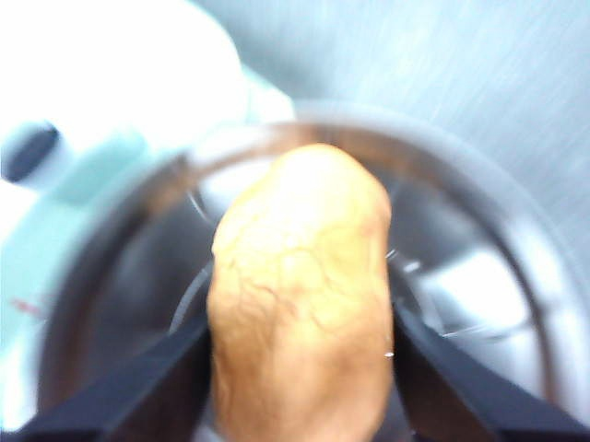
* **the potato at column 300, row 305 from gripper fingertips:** 3.6 cm
